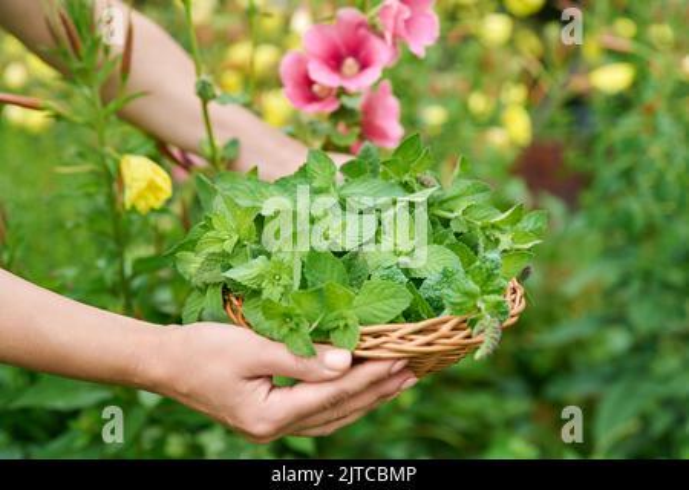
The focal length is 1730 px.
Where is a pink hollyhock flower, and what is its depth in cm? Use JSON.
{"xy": [346, 52], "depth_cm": 140.3}
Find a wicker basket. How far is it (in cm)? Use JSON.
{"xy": [415, 337], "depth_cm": 113.7}
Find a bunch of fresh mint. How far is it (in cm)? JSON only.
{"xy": [355, 250], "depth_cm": 118.8}
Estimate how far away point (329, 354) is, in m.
1.139
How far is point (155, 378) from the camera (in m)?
1.188
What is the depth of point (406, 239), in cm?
118.2
